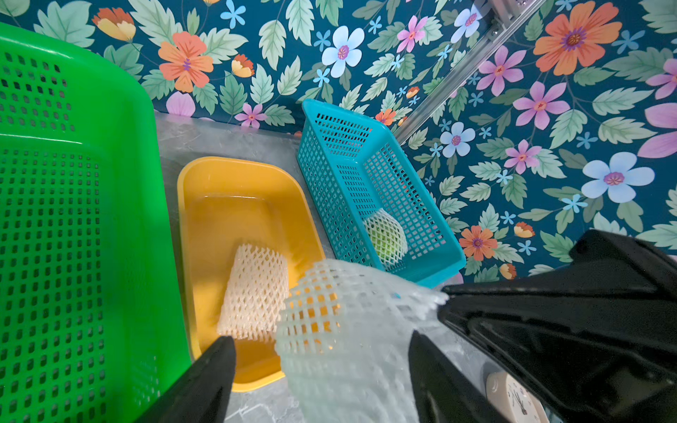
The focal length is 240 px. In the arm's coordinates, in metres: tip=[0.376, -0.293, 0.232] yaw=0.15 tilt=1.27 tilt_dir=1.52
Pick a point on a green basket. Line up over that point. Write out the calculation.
Green basket: pixel (95, 344)
Where the gripper would land: (283, 367)
Error right in the image: about -0.106 m
Error up in the image: about 0.033 m
Image right, in the arm's axes = (cos(yaw), sin(yaw)) = (cos(0.15), sin(0.15)) = (0.989, 0.149)
Image up, in the arm's axes = (-sin(yaw), cos(yaw)) = (-0.149, 0.989)
Move = error right * image right + error up * image up = -0.106 * (0.989, 0.149) + 0.033 * (-0.149, 0.989) = (-0.110, 0.017) m
Goal = tip + move = (0.376, -0.293) + (-0.110, 0.017) = (0.266, -0.276) m
Distance to move = sqrt((-0.110)^2 + 0.017^2) = 0.111 m
Already lined up (within 0.02 m)? 0.111 >= 0.02, so no
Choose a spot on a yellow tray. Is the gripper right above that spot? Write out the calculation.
Yellow tray: pixel (243, 203)
Where the gripper would land: (283, 367)
Error right in the image: about -0.025 m
Error up in the image: about 0.227 m
Image right, in the arm's axes = (cos(yaw), sin(yaw)) = (cos(0.15), sin(0.15)) = (0.989, 0.149)
Image up, in the arm's axes = (-sin(yaw), cos(yaw)) = (-0.149, 0.989)
Move = error right * image right + error up * image up = -0.025 * (0.989, 0.149) + 0.227 * (-0.149, 0.989) = (-0.059, 0.221) m
Goal = tip + move = (0.376, -0.293) + (-0.059, 0.221) = (0.317, -0.072) m
Distance to move = sqrt((-0.059)^2 + 0.221^2) = 0.229 m
Lined up (within 0.02 m)? 0.229 >= 0.02, so no
